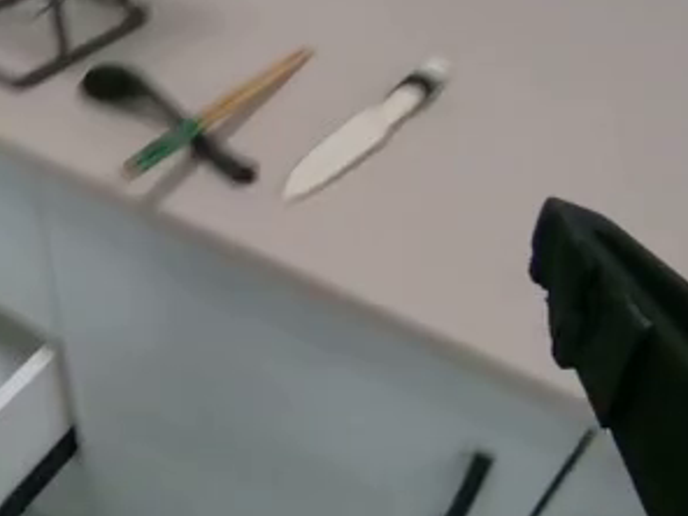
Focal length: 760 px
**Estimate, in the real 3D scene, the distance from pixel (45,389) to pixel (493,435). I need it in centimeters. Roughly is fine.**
~44 centimeters

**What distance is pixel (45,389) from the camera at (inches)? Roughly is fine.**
~28 inches

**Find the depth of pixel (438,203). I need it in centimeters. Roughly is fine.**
~50 centimeters

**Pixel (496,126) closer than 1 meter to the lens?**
yes

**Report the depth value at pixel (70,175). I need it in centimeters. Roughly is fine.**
~47 centimeters

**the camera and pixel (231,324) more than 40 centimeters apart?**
yes

